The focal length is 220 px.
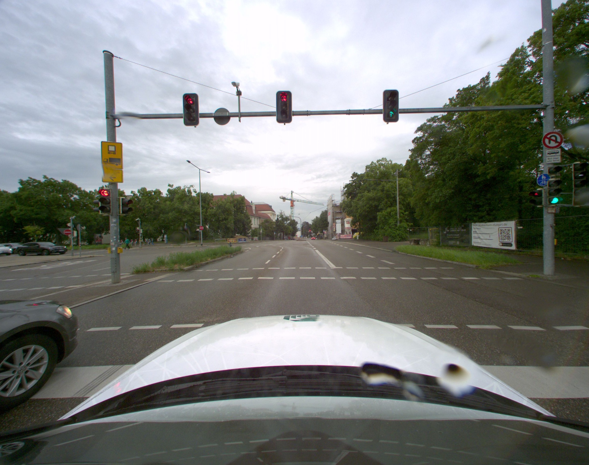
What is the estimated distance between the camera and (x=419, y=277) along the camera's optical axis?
7.59 m

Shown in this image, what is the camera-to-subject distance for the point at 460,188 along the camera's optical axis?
1691cm

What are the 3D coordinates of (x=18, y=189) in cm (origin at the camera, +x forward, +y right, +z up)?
(3955, -5021, 743)

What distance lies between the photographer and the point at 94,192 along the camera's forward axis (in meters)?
56.3

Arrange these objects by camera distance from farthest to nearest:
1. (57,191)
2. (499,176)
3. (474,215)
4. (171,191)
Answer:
(171,191), (57,191), (474,215), (499,176)

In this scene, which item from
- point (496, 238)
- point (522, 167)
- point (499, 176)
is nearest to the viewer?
point (522, 167)

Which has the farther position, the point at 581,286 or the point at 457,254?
the point at 457,254

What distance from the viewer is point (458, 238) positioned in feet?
59.9

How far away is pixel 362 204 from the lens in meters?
38.1

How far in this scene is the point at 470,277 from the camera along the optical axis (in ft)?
24.6

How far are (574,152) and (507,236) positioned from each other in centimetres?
556

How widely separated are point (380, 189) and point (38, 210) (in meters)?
60.8

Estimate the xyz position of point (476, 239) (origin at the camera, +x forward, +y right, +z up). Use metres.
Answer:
(16.38, 13.23, -0.62)

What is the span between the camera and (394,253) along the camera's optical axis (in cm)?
1611

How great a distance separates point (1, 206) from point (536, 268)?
233ft

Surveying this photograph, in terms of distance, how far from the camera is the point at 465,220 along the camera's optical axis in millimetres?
18939

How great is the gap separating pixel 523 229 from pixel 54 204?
65482mm

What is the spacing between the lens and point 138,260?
16.5 metres

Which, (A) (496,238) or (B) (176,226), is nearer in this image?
(A) (496,238)

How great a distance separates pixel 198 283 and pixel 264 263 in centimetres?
462

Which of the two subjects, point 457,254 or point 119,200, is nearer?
point 457,254

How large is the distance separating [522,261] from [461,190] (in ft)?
28.5

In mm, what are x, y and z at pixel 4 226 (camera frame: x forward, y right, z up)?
(43153, -57645, 885)
